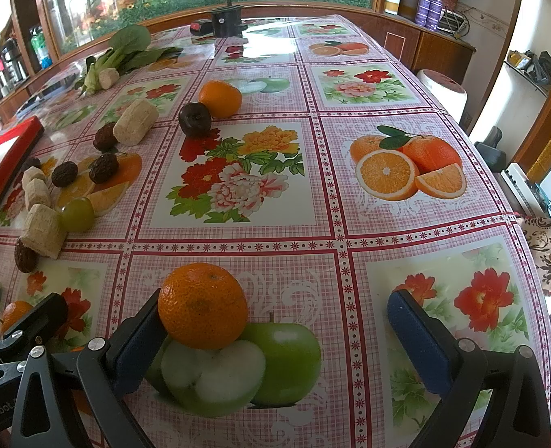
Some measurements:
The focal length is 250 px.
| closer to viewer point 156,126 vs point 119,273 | point 119,273 |
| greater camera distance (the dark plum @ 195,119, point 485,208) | the dark plum @ 195,119 |
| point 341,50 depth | 0.27 meters |
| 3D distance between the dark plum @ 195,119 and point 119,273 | 0.12 meters |
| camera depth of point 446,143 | 0.16 meters |
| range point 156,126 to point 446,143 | 0.25 meters |
